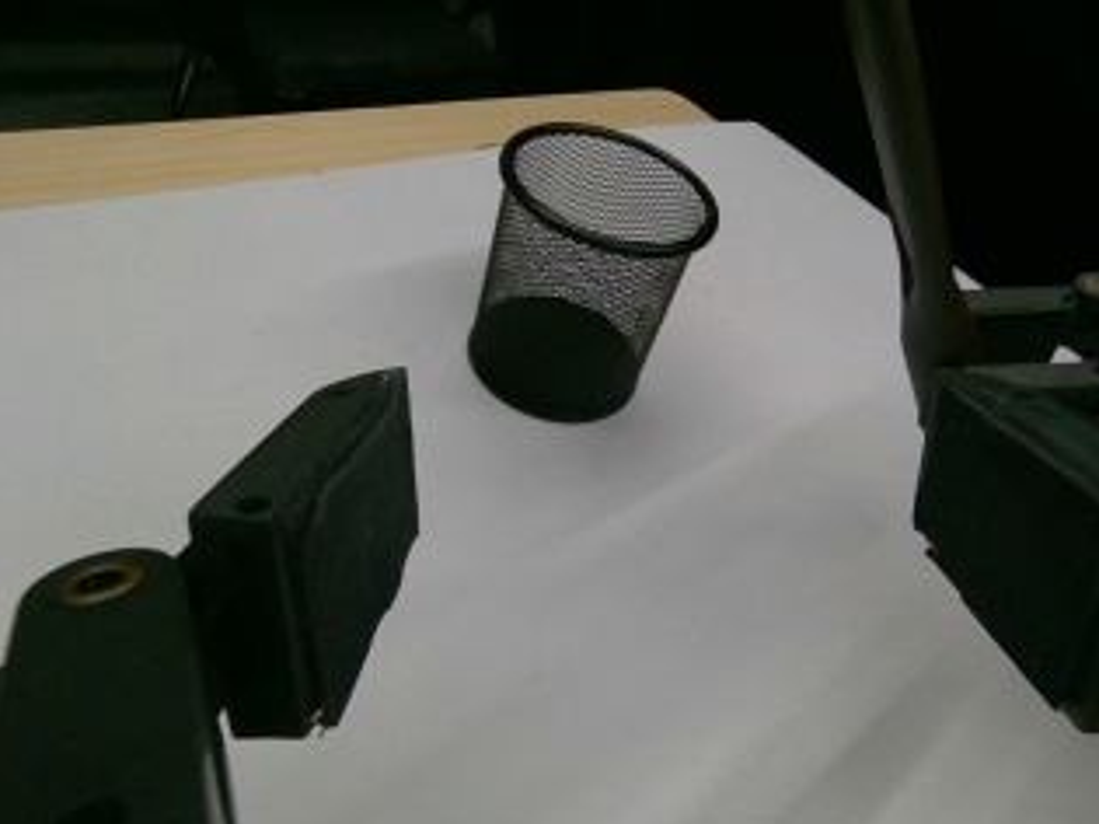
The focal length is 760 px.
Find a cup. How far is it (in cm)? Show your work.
Position in the image: (608, 211)
Endpoints: (503, 401), (634, 138)
Apparent size = sqrt((634 - 503)^2 + (401 - 138)^2) = 294 px
Real size ≈ 12.8 cm
Distance from the camera = focal length * real size / apparent size = 760 * 12.8 / 294 = 33.1 cm
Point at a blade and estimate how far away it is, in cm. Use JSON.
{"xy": [936, 333], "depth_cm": 18.0}
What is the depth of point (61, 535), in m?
0.242
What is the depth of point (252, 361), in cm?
31.3
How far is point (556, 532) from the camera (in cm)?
30.0
